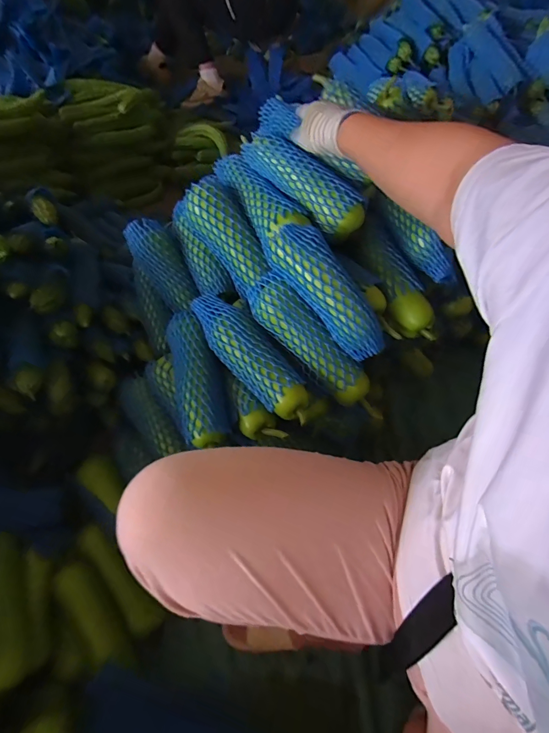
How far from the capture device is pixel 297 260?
51.9cm

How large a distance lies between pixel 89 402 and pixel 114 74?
1518mm

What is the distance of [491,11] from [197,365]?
4.070ft

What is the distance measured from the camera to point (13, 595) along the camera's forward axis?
52.9cm

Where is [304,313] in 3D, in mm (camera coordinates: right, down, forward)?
(46, -81, 554)

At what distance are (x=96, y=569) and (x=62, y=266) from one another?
52.8cm

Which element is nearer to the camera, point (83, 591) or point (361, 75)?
point (83, 591)

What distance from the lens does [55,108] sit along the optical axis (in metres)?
1.190

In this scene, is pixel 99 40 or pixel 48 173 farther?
pixel 99 40

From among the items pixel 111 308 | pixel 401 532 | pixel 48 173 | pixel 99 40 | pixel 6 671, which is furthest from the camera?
pixel 99 40

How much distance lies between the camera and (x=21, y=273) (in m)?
0.641

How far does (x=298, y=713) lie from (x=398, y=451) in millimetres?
488

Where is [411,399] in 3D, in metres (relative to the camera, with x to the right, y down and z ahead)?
(0.306, 0.074, 0.817)

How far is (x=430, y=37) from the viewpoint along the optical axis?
3.396ft

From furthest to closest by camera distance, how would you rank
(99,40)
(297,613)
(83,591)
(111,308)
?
(99,40) → (111,308) → (83,591) → (297,613)

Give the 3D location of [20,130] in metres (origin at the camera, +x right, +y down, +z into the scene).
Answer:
(-0.722, -0.670, 1.045)

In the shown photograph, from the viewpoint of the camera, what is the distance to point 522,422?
0.713 ft

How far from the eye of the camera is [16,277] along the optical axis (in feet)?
2.072

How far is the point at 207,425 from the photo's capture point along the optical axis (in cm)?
53.3

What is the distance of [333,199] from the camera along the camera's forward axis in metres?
0.555

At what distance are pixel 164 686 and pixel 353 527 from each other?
41.3 cm

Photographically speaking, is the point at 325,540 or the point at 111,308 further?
the point at 111,308

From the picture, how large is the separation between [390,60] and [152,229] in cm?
94.1
